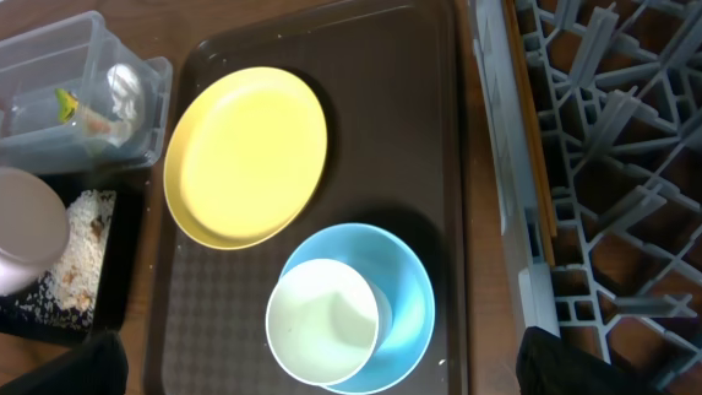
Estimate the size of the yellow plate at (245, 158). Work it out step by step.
Real size ≈ 18.4 cm
Edges: (203, 243), (288, 72)
Size in pixels = √((288 − 203)² + (243 − 72)²) = 191 px
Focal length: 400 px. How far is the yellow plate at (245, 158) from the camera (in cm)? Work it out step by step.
Distance = focal length × real size ÷ size in pixels = 400 × 18.4 ÷ 191 = 38.5 cm
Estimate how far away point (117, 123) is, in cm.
41.9
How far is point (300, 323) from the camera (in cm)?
27.8
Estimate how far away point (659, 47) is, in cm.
27.5
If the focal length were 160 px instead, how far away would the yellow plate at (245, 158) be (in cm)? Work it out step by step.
Distance = focal length × real size ÷ size in pixels = 160 × 18.4 ÷ 191 = 15.4 cm
